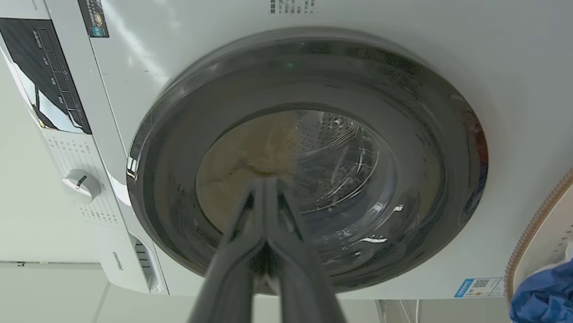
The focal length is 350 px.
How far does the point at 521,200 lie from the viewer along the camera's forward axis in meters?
0.56

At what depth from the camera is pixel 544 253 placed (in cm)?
53.3

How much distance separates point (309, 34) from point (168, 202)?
0.30 m

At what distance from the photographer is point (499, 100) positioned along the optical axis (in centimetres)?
44.9

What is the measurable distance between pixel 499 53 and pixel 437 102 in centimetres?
9.7

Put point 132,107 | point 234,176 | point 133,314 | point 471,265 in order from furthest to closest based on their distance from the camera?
point 133,314 > point 471,265 > point 234,176 > point 132,107

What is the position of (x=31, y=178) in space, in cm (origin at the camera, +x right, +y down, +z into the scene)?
(-95.0, 6.3, 122.6)

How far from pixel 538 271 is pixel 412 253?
0.550 ft

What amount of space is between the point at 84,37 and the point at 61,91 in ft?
0.30

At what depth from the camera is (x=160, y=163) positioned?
43.7 cm

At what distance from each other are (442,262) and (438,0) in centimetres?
46.3

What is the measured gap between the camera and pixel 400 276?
0.67 meters

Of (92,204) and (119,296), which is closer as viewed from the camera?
(92,204)

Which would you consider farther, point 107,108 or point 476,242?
point 476,242

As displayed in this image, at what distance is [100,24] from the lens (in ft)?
1.21

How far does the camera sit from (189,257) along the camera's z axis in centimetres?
56.6

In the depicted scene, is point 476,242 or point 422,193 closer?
point 422,193

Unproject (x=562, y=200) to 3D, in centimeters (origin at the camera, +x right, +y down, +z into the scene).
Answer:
(35.8, 5.0, 47.3)

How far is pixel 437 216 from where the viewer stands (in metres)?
0.52

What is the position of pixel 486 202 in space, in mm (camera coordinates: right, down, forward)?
(306, 63, 558)

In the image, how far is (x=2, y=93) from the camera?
3.296ft

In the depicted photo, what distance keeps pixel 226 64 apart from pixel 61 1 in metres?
0.19

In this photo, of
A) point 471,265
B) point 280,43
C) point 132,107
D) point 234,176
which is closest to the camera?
point 280,43
